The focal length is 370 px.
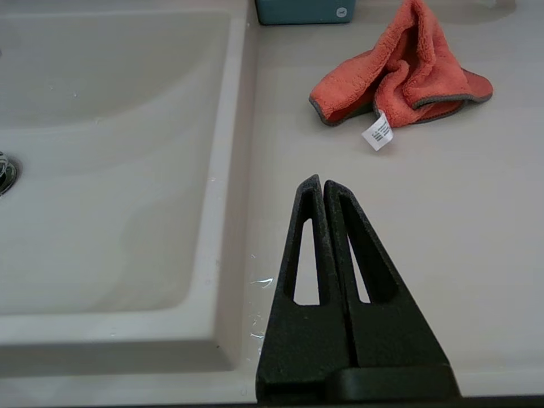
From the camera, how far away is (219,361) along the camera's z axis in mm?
211

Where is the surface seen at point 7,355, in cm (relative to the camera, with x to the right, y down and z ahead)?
(-14.2, 8.2, 20.6)

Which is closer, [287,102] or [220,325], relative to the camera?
[220,325]

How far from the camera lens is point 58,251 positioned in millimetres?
347

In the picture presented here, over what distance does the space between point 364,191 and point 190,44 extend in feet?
0.739

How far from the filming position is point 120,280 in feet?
1.028

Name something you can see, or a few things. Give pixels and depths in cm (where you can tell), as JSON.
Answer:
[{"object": "teal box", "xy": [306, 11]}, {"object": "counter", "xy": [502, 238], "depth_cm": 24.8}, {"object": "towel", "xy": [399, 85], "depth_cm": 31.1}]

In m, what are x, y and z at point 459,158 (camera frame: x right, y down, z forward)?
(0.155, -0.038, 0.291)

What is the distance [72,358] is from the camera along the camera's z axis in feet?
0.686

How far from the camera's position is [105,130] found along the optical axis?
1.374 feet

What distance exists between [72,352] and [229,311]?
0.084m

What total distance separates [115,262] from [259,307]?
0.495 feet

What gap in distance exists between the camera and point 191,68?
0.378m

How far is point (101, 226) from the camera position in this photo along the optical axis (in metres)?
0.350

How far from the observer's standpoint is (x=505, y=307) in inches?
8.73

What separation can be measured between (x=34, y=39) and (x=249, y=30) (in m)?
0.218

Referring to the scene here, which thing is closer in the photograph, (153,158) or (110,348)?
(110,348)
